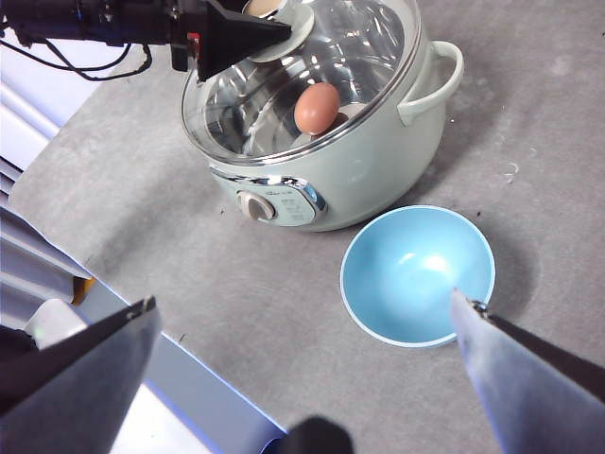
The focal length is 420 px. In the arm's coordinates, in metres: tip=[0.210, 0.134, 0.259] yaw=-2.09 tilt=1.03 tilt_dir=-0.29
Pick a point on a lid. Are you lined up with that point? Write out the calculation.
Lid: at (358, 57)
Where the gripper would land, going straight down: (421, 439)
Offset right in the picture ≈ -0.002 m
Offset up in the picture ≈ 0.342 m
Picture right, in the arm's axes = (cos(yaw), sin(yaw)) = (cos(-2.09), sin(-2.09)) = (-0.496, -0.868)
Picture up, in the arm's axes = (-sin(yaw), cos(yaw)) = (0.868, -0.496)
Move = offset right * picture right + offset up * picture up = -0.002 * (-0.496, -0.868) + 0.342 * (0.868, -0.496) = (0.298, -0.168) m
New position = tip + move = (0.210, 0.134) + (0.298, -0.168) = (0.508, -0.034) m
Distance to move = sqrt(0.298^2 + (-0.168)^2) = 0.342 m
Lined up (within 0.02 m)? 0.342 >= 0.02, so no
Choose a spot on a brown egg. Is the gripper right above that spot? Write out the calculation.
Brown egg: at (318, 108)
Where the gripper would land, going straight down: (421, 439)
Offset right in the picture ≈ -0.049 m
Offset up in the picture ≈ 0.288 m
Picture right, in the arm's axes = (cos(yaw), sin(yaw)) = (cos(-2.09), sin(-2.09)) = (-0.496, -0.868)
Picture up, in the arm's axes = (-sin(yaw), cos(yaw)) = (0.868, -0.496)
Move = offset right * picture right + offset up * picture up = -0.049 * (-0.496, -0.868) + 0.288 * (0.868, -0.496) = (0.274, -0.100) m
New position = tip + move = (0.210, 0.134) + (0.274, -0.100) = (0.484, 0.034) m
Distance to move = sqrt(0.274^2 + (-0.100)^2) = 0.292 m
Lined up (within 0.02 m)? 0.292 >= 0.02, so no
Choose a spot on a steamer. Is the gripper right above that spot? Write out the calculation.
Steamer: at (368, 170)
Where the gripper would land, going straight down: (421, 439)
Offset right in the picture ≈ -0.004 m
Offset up in the picture ≈ 0.189 m
Picture right, in the arm's axes = (cos(yaw), sin(yaw)) = (cos(-2.09), sin(-2.09)) = (-0.496, -0.868)
Picture up, in the arm's axes = (-sin(yaw), cos(yaw)) = (0.868, -0.496)
Move = offset right * picture right + offset up * picture up = -0.004 * (-0.496, -0.868) + 0.189 * (0.868, -0.496) = (0.166, -0.090) m
New position = tip + move = (0.210, 0.134) + (0.166, -0.090) = (0.376, 0.044) m
Distance to move = sqrt(0.166^2 + (-0.090)^2) = 0.189 m
Lined up (within 0.02 m)? 0.189 >= 0.02, so no
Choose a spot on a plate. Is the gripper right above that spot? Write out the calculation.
Plate: at (417, 275)
Where the gripper would land, going straight down: (421, 439)
Offset right in the picture ≈ 0.016 m
Offset up in the picture ≈ 0.127 m
Picture right, in the arm's axes = (cos(yaw), sin(yaw)) = (cos(-2.09), sin(-2.09)) = (-0.496, -0.868)
Picture up, in the arm's axes = (-sin(yaw), cos(yaw)) = (0.868, -0.496)
Move = offset right * picture right + offset up * picture up = 0.016 * (-0.496, -0.868) + 0.127 * (0.868, -0.496) = (0.102, -0.077) m
New position = tip + move = (0.210, 0.134) + (0.102, -0.077) = (0.312, 0.057) m
Distance to move = sqrt(0.102^2 + (-0.077)^2) = 0.128 m
Lined up (within 0.02 m)? 0.128 >= 0.02, so no
